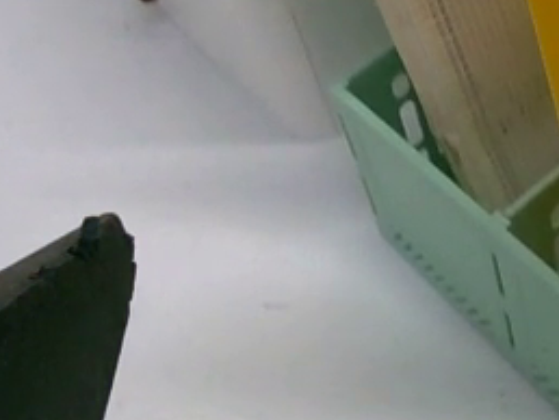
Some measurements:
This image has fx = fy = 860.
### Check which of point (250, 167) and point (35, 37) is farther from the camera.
point (35, 37)

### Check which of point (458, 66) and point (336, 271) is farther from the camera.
point (336, 271)

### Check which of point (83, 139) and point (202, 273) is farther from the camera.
point (83, 139)

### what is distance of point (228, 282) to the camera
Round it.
It's 36 cm away.

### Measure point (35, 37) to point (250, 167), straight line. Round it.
18 cm or so.

